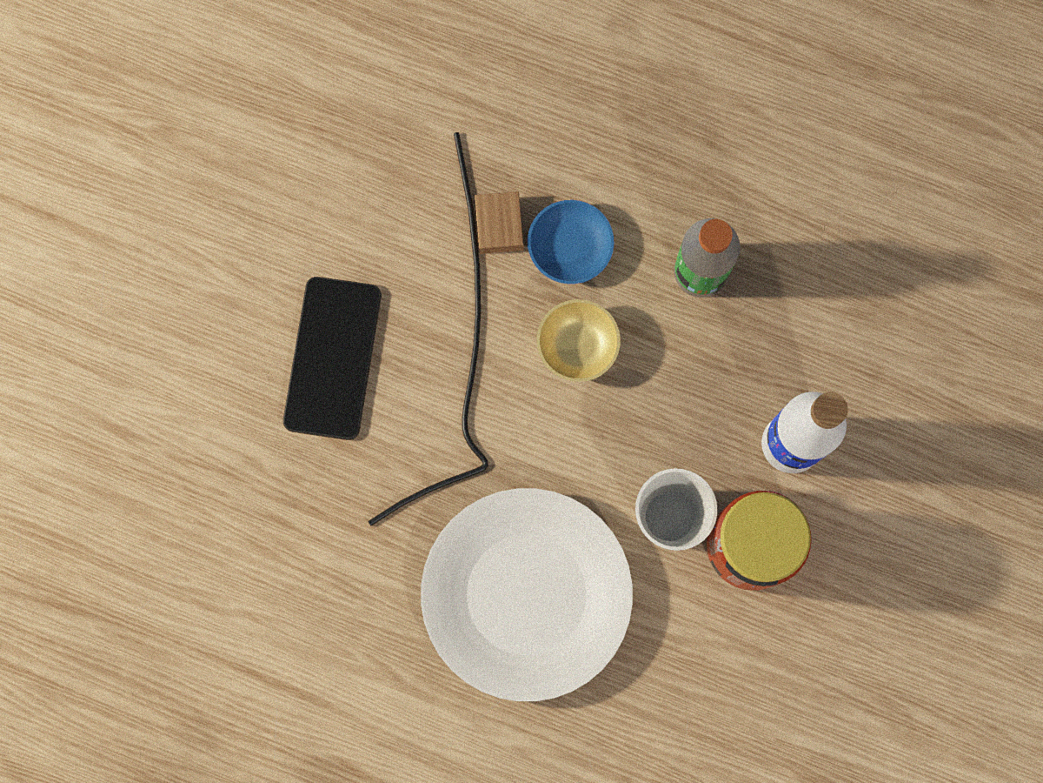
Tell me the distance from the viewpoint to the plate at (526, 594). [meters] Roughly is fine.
Around 1.7m.

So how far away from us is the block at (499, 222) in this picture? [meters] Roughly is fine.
Looks like 1.8m.

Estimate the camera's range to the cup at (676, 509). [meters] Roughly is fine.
The cup at (676, 509) sits about 1.7m away.

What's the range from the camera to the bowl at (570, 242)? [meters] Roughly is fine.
1.8m, roughly.

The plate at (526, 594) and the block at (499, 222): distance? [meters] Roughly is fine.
Roughly 0.4m in a straight line.

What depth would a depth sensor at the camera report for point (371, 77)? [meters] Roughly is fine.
Depth: 1.8m.

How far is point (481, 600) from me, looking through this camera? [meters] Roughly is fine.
It's about 1.7m away.

